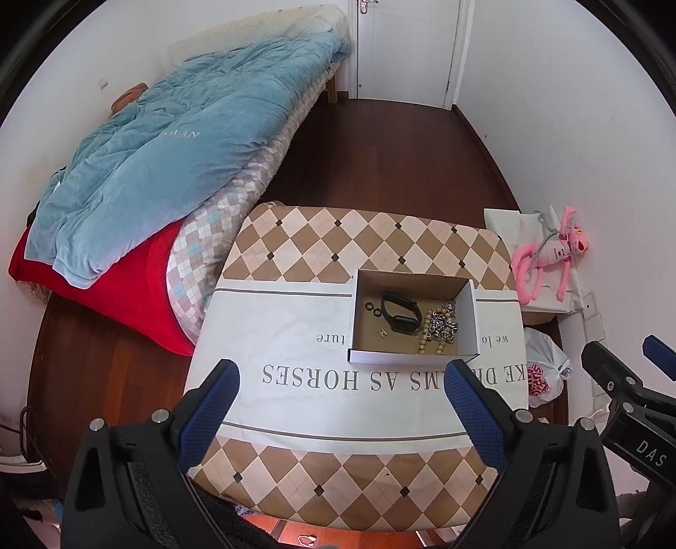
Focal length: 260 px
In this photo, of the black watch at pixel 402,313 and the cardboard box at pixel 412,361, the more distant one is the black watch.
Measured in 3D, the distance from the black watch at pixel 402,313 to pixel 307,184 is 1.05 m.
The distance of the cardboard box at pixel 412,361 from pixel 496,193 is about 1.38 m.
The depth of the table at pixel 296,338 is 0.40 m.
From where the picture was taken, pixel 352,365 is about 0.37 m away.
